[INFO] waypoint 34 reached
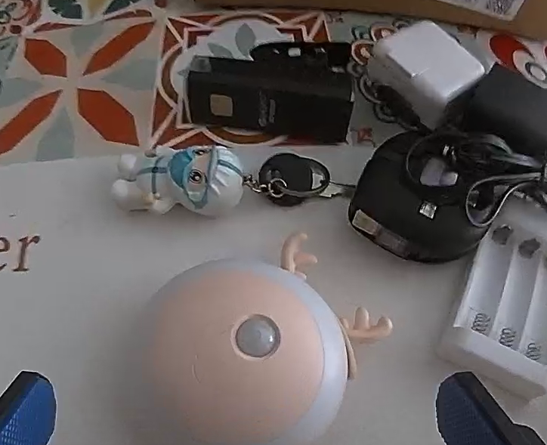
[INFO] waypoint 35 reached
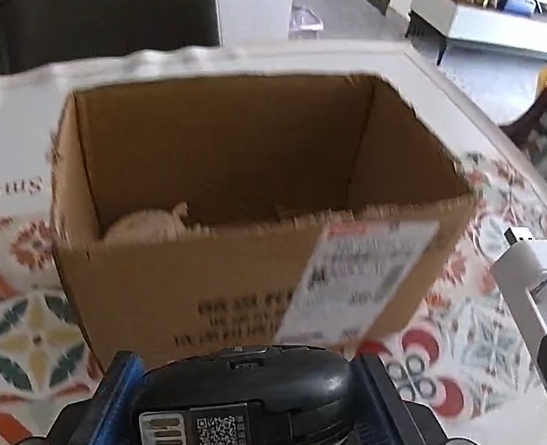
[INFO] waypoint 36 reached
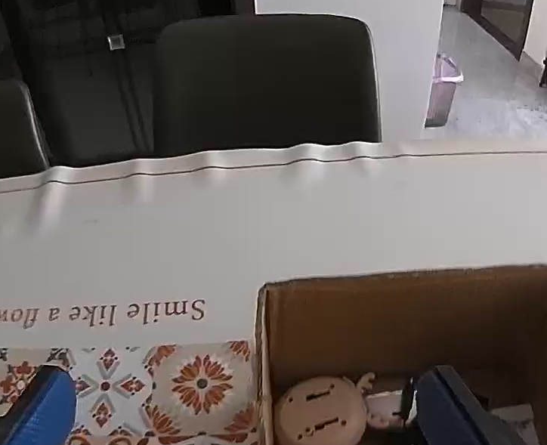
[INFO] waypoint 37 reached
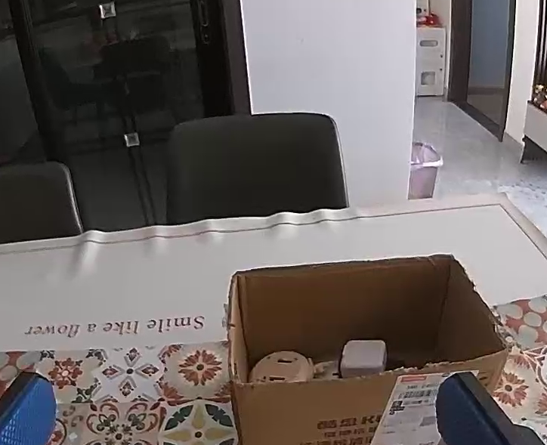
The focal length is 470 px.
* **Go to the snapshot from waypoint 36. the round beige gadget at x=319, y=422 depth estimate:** 31.7 centimeters
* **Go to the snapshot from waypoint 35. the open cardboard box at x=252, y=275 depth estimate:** 23.5 centimeters
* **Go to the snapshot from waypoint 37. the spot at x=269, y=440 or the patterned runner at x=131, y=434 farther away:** The patterned runner at x=131, y=434
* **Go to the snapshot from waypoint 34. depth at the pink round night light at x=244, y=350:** 13.0 centimeters
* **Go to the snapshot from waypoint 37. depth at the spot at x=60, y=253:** 78.2 centimeters
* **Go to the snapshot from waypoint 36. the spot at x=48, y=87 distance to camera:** 148.9 centimeters
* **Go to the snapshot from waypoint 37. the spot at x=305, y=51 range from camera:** 150.8 centimeters
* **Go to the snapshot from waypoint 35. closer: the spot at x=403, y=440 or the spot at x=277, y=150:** The spot at x=403, y=440
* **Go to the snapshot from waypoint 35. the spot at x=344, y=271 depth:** 25.7 centimeters
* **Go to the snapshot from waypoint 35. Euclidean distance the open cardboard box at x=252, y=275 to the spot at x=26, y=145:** 38.2 centimeters
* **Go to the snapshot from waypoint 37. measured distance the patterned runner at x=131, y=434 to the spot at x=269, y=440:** 18.5 centimeters
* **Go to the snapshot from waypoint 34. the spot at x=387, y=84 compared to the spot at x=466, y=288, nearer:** The spot at x=466, y=288
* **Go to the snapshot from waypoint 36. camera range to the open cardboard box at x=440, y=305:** 30.4 centimeters
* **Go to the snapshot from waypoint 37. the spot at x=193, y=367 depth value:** 55.2 centimeters
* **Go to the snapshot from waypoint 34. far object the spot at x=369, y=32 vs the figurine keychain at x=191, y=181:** The spot at x=369, y=32
